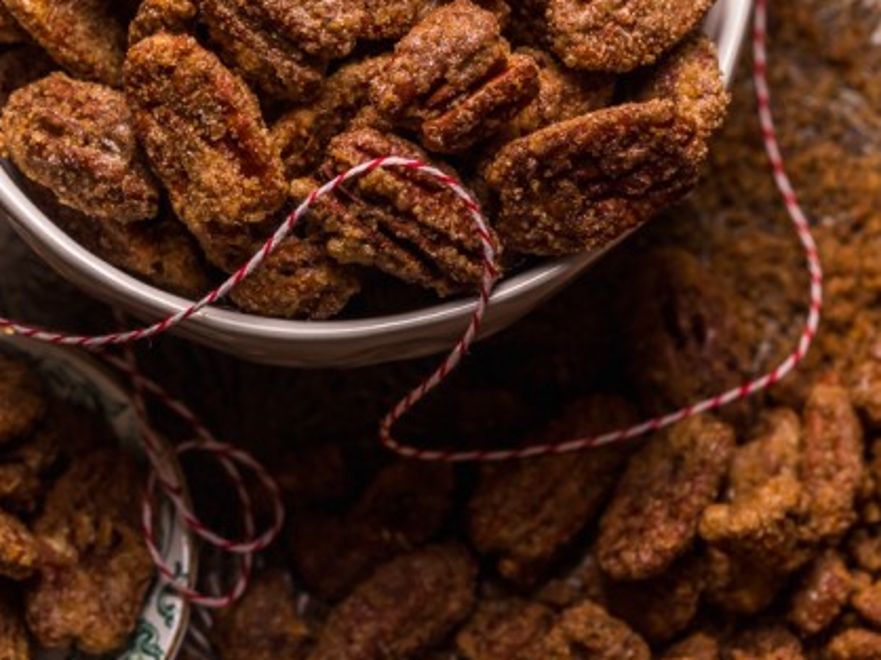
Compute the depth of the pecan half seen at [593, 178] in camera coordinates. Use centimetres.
44.6 centimetres
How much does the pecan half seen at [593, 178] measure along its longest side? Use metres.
0.032 metres
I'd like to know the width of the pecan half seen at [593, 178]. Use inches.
0.8 inches
